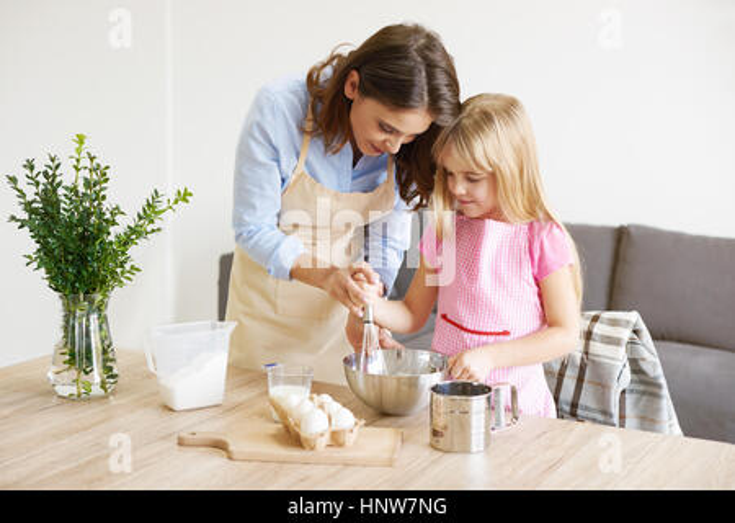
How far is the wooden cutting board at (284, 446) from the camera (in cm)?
114.9
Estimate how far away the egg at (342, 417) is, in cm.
115.7
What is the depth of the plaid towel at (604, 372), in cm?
173.6
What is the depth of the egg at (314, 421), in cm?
113.7
